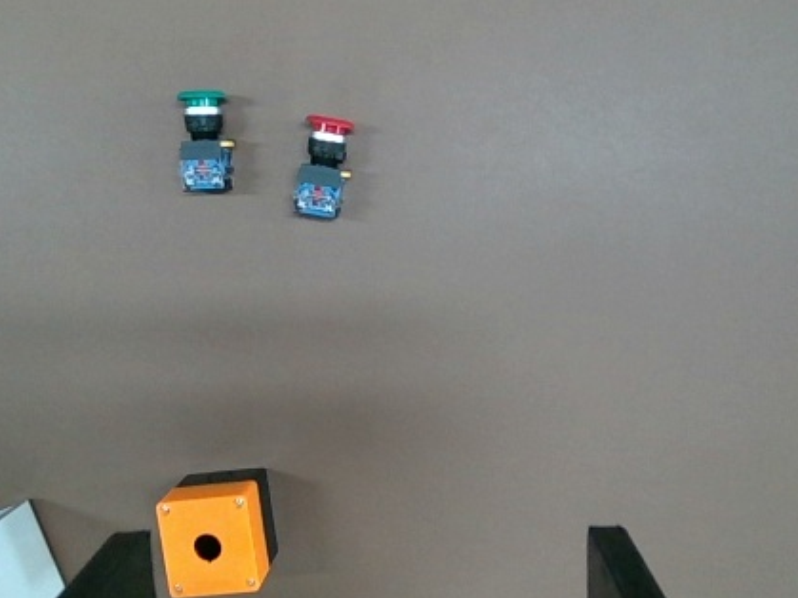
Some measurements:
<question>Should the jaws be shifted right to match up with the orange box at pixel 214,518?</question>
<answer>No</answer>
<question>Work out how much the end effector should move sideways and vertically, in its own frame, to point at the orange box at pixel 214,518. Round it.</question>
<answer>It's 14 cm left and 18 cm down.</answer>
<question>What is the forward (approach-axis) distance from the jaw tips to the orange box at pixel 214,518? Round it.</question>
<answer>Around 39 cm forward.</answer>
